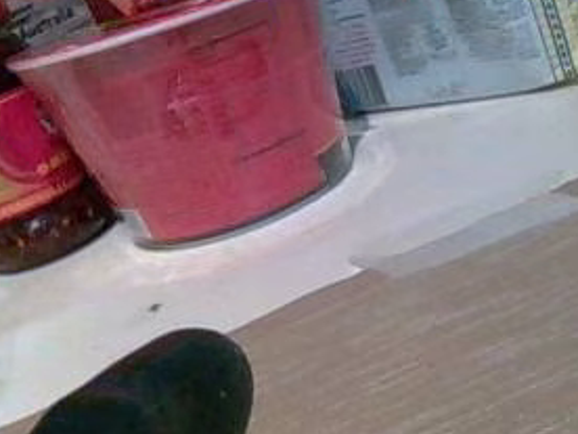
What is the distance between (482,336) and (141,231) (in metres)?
0.193

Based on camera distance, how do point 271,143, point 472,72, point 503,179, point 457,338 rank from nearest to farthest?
point 457,338
point 503,179
point 271,143
point 472,72

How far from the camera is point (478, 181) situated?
12.14 inches

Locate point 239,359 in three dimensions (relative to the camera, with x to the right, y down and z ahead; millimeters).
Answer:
(-6, 17, 101)

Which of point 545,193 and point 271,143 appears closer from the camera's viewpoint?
point 545,193

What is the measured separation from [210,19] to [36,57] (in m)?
0.064

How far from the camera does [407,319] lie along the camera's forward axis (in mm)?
228

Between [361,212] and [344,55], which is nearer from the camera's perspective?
[361,212]

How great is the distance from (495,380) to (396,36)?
0.844 feet

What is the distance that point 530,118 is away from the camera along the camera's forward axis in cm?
35.7

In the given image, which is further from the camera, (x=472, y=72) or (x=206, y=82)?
(x=472, y=72)

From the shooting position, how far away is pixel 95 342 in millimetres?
296

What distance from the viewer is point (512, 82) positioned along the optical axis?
391mm

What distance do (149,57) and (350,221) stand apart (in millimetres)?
91

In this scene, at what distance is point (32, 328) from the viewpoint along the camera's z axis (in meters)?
0.331

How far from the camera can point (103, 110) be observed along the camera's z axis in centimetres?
33.3

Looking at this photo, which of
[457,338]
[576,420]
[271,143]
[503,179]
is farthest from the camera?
[271,143]

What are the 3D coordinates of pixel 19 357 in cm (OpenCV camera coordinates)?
(-9.1, 4.9, 30.8)

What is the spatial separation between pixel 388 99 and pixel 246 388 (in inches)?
13.75

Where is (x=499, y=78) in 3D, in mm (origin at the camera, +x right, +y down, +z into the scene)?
(99, -66, 393)

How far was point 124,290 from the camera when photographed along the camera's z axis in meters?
0.335

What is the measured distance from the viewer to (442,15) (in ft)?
1.280

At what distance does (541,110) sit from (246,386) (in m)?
0.290
